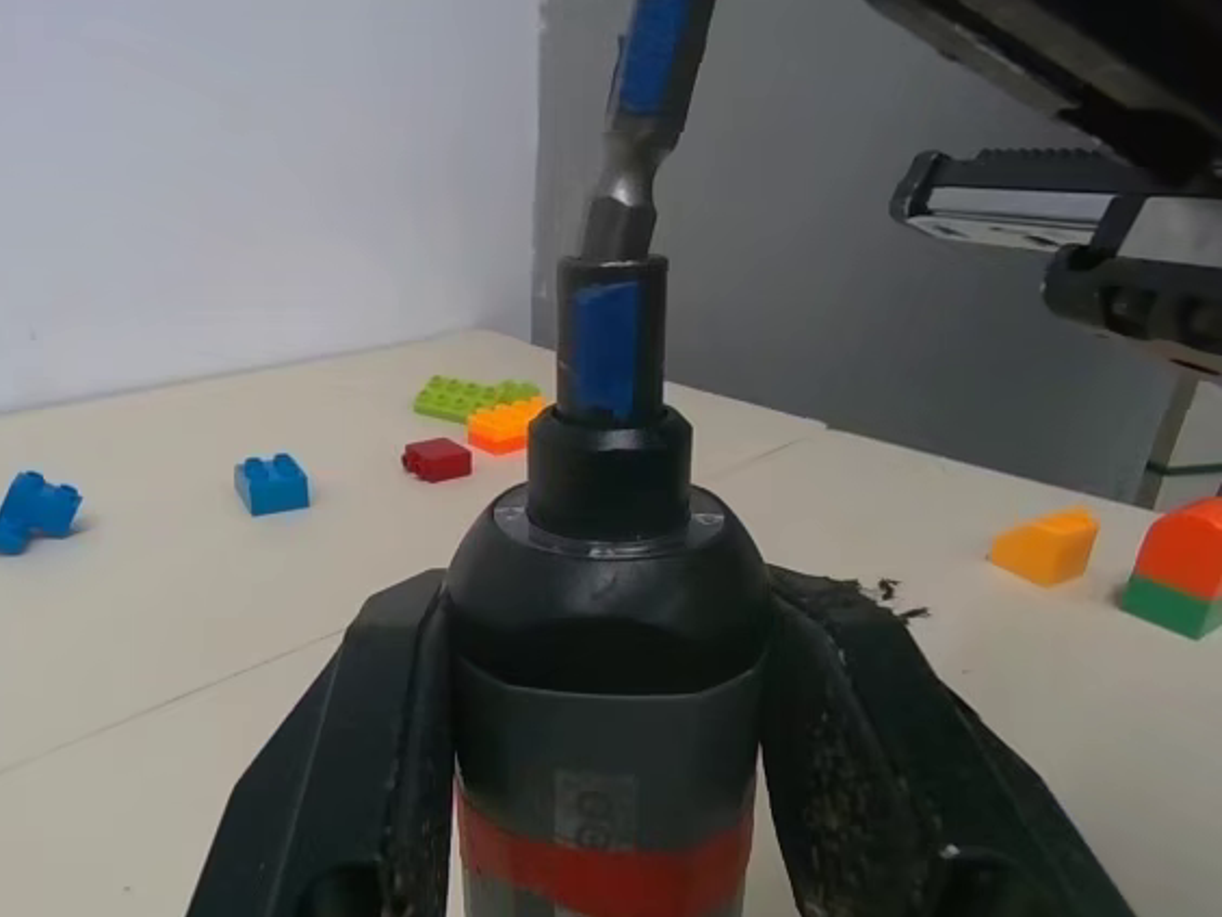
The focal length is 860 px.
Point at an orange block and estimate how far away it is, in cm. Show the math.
Location: (1045, 551)
Edge pixels: (1035, 520), (1059, 583)
Apparent size = √((1059 - 1035)² + (583 - 520)²) = 67 px
True size ≈ 3.3 cm
Distance from the camera = focal length × true size / apparent size = 860 × 3.3 / 67 = 42.4 cm
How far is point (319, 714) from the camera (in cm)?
7.0
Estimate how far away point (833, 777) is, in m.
0.072
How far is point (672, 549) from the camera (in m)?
0.079
